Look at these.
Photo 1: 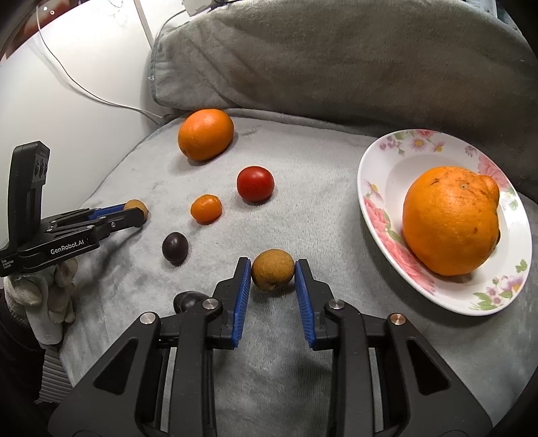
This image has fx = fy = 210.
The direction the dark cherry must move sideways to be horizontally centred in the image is right.
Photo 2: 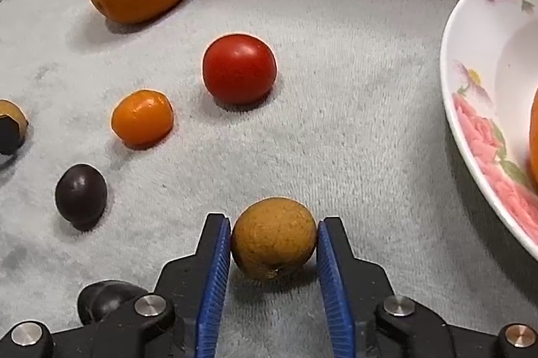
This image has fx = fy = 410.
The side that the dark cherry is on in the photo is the left.
